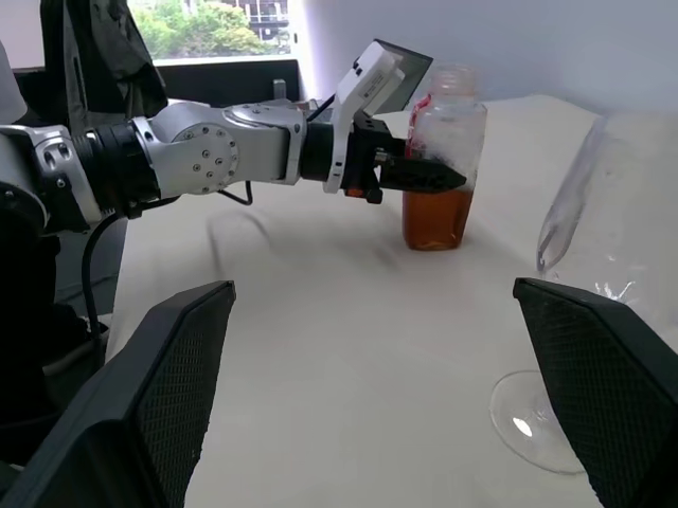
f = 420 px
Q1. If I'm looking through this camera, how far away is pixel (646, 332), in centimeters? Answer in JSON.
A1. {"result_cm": 7.0}

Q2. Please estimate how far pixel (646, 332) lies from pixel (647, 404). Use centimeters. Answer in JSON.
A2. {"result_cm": 1.4}

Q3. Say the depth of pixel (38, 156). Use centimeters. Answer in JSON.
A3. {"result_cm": 26.6}

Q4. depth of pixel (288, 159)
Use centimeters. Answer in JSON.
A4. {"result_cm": 34.1}

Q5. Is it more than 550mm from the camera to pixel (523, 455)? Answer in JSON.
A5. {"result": false}

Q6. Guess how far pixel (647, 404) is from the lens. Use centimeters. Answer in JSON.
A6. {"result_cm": 6.1}

